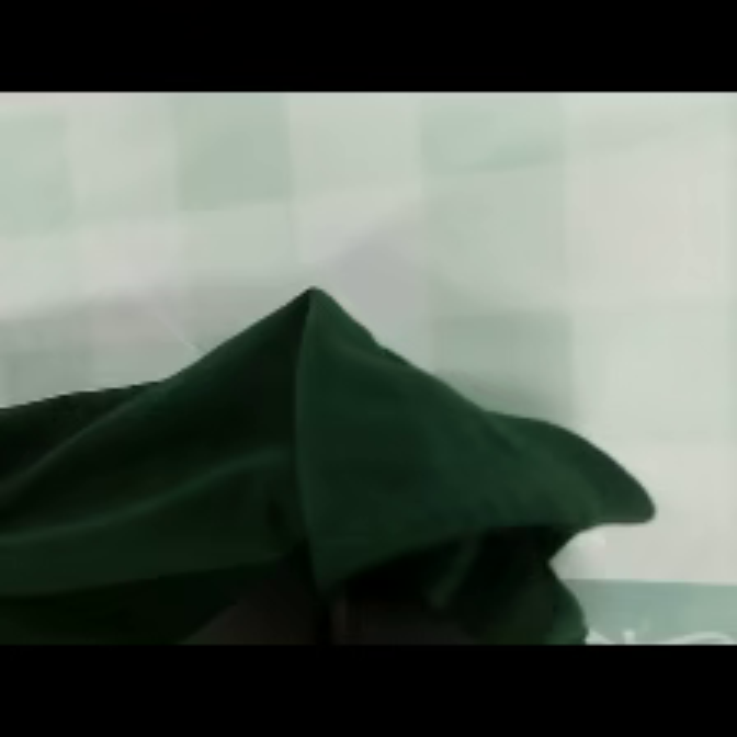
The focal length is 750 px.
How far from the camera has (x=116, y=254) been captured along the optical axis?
26.6cm

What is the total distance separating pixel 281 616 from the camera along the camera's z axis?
0.140m

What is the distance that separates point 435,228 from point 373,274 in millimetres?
24

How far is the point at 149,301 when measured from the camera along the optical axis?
0.265m

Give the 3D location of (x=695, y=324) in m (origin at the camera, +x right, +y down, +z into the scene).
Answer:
(0.103, -0.024, 0.208)

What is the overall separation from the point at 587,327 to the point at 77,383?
0.583 feet

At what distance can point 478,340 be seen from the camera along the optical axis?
229mm

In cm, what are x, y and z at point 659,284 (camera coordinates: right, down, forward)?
(9.4, -3.5, 21.0)

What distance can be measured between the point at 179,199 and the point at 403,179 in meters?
0.077

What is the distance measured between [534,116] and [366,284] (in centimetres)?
6.8

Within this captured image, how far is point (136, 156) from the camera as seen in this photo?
0.258 metres

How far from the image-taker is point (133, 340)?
0.884ft

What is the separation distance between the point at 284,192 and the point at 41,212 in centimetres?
9.5

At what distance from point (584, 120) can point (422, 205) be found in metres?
0.050

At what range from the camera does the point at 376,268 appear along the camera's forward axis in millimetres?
236

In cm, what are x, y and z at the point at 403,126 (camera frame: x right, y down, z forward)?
(2.5, -8.5, 22.7)

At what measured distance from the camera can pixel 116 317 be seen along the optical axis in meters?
0.270

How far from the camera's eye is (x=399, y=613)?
14.3 centimetres
